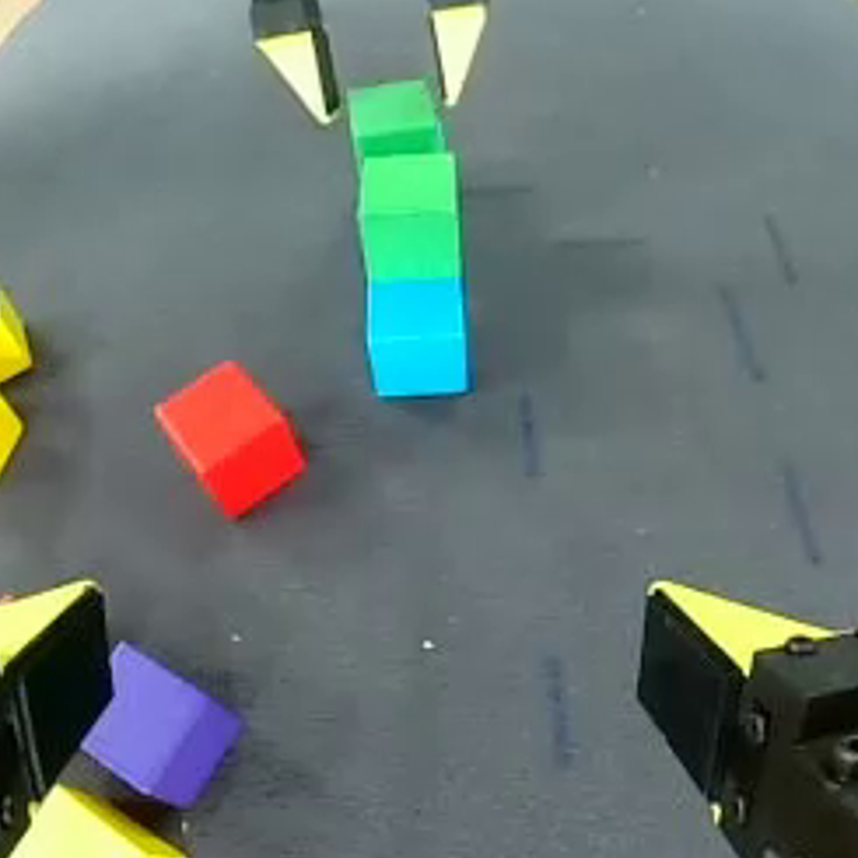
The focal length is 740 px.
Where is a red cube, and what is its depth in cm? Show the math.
Pixel: (225, 429)
Edge pixels: (193, 383), (275, 492)
Size in pixels = √((275 − 193)² + (492 − 383)²) = 136 px
Real size ≈ 4.2 cm
Depth = focal length × real size / size in pixels = 740 × 4.2 / 136 = 22.9 cm
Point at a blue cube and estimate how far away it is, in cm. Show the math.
Pixel: (421, 358)
Edge pixels: (415, 283), (420, 395)
Size in pixels = √((420 − 415)² + (395 − 283)²) = 112 px
Real size ≈ 3.7 cm
Depth = focal length × real size / size in pixels = 740 × 3.7 / 112 = 24.4 cm
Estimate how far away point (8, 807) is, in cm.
6.4
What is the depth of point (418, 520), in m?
0.216
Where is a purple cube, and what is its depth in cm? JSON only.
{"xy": [162, 737], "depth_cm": 15.0}
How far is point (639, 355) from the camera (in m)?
0.247
